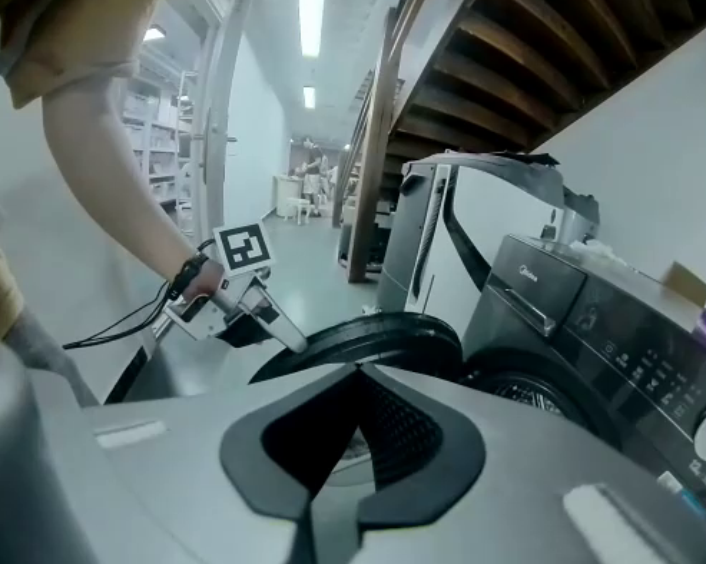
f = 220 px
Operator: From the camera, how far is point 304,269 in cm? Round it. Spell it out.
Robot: two hundred five centimetres
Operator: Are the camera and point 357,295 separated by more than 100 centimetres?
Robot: yes
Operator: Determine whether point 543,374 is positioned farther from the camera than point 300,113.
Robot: no
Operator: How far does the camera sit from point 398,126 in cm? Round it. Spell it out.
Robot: one hundred thirty-one centimetres
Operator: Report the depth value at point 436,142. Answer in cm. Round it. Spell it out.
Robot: one hundred fifty centimetres
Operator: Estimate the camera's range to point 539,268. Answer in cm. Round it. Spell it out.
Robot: thirty-one centimetres
